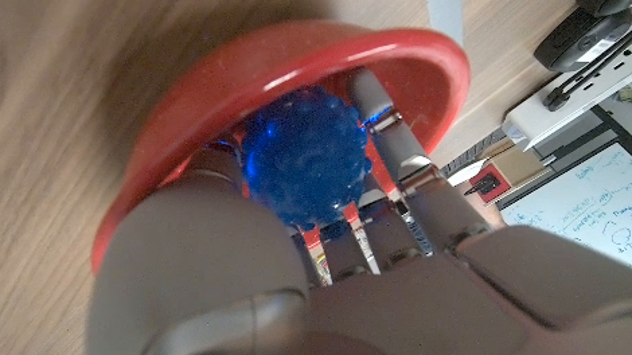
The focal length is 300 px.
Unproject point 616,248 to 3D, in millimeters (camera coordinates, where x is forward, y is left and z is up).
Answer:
(1592, -1390, -314)

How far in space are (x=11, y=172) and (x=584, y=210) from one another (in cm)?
213.6

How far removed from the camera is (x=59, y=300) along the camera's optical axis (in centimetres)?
16.3

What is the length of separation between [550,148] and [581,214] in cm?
35.7

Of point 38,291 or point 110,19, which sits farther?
point 38,291

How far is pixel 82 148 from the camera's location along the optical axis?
9.8cm

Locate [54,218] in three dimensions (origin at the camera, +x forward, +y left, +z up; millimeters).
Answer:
(114, 113, -16)

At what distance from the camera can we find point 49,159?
0.094 m

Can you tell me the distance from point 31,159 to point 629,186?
219.7 centimetres

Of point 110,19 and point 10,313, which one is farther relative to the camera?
point 10,313

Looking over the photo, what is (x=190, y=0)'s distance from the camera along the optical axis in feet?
0.283

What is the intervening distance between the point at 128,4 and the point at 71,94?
0.032 meters

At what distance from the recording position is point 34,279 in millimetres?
135

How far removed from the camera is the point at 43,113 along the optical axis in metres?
0.082

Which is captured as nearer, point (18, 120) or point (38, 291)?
point (18, 120)

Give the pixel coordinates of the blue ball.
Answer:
(304, 164)

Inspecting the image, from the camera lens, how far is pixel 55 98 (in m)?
0.082

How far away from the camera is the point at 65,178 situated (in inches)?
4.04
